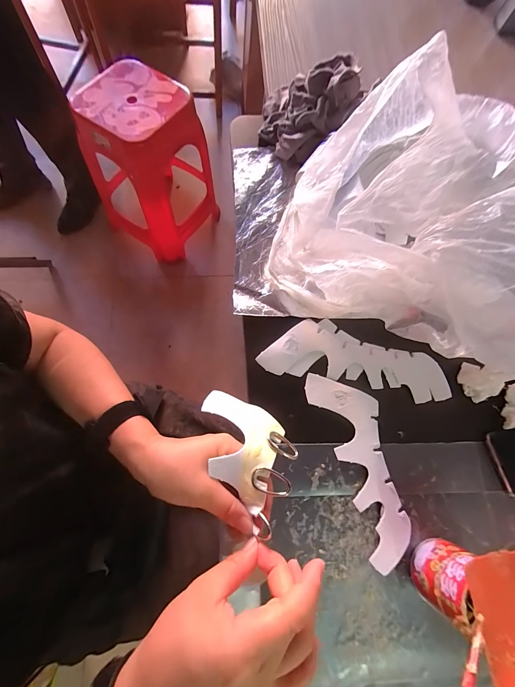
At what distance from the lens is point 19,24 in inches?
26.86

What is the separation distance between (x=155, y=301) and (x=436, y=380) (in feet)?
3.493

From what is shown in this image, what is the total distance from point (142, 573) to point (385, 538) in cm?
30.0

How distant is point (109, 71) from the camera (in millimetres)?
865

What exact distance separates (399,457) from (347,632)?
182 millimetres

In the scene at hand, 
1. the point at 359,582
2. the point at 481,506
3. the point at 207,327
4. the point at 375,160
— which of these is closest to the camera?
the point at 359,582

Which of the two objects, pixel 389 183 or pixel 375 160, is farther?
pixel 375 160

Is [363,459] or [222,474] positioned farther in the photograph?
[363,459]

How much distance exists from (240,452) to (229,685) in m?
0.130

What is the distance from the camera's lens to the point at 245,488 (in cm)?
23.1

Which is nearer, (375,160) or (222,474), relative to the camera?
(222,474)

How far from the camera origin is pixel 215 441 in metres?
0.239

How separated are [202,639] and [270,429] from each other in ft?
0.489

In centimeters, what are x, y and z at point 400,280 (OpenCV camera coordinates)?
(16.3, -7.2, 32.7)

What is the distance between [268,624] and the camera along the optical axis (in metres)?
0.163

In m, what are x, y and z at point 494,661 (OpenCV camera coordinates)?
(0.188, 0.254, 0.226)

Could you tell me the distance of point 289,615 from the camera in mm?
166

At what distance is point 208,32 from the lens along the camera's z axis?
6.182 ft

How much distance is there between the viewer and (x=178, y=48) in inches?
59.45

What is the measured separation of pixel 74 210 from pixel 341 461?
151.5cm

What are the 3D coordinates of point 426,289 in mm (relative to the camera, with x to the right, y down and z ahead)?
(191, -61, 325)

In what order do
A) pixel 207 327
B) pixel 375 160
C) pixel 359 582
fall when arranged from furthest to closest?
1. pixel 207 327
2. pixel 375 160
3. pixel 359 582

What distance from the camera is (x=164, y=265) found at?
3.962 ft
